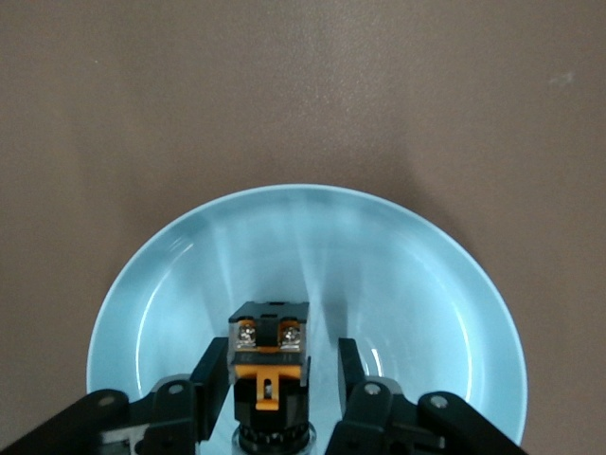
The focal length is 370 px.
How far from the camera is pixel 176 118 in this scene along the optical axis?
158mm

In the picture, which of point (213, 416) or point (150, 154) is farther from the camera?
point (150, 154)

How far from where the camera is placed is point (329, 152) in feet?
0.52

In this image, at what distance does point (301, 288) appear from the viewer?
165 mm

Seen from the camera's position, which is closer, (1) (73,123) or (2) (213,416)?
(2) (213,416)

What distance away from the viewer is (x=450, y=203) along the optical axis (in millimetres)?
160

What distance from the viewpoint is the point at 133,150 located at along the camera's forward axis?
161 mm

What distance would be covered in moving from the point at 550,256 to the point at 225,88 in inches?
6.30

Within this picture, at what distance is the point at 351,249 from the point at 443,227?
0.138 ft

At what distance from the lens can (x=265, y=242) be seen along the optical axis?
161mm

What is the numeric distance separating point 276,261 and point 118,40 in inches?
4.54

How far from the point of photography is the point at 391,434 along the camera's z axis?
10.4 centimetres

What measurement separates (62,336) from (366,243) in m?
0.15

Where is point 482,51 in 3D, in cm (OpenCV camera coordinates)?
(7.3, -7.4, 15.0)

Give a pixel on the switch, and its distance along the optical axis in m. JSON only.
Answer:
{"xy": [270, 356], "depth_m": 0.136}

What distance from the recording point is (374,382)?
120 millimetres

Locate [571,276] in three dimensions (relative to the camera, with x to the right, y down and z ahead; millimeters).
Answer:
(119, 20, 163)
